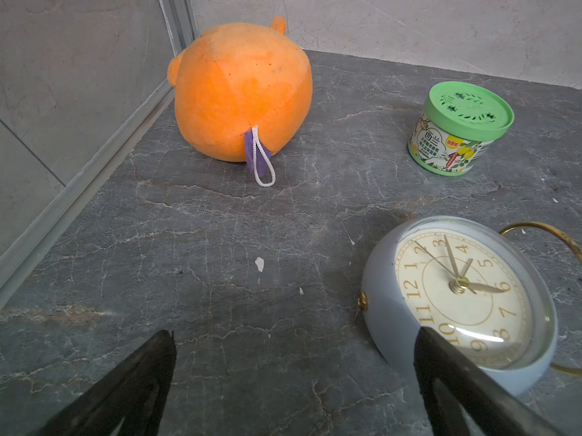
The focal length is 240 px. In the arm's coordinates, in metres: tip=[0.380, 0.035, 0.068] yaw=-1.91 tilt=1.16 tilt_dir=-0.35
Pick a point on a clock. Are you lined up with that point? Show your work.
Clock: pixel (466, 294)
Going straight down, the gripper lands at: (290, 369)
Offset right in the image: about 0.081 m
Offset up in the image: about 0.021 m
Image right, in the arm's axes = (cos(yaw), sin(yaw)) = (cos(-1.91), sin(-1.91)) = (-0.333, -0.943)
Image up, in the arm's axes = (-sin(yaw), cos(yaw)) = (0.943, -0.333)
Move = offset right * image right + offset up * image up = 0.081 * (-0.333, -0.943) + 0.021 * (0.943, -0.333) = (-0.007, -0.083) m
Target = tip + move = (0.380, 0.035) + (-0.007, -0.083) = (0.373, -0.048) m
Distance to move = sqrt((-0.007)^2 + (-0.083)^2) = 0.083 m
Lined up (within 0.02 m)? 0.083 >= 0.02, so no
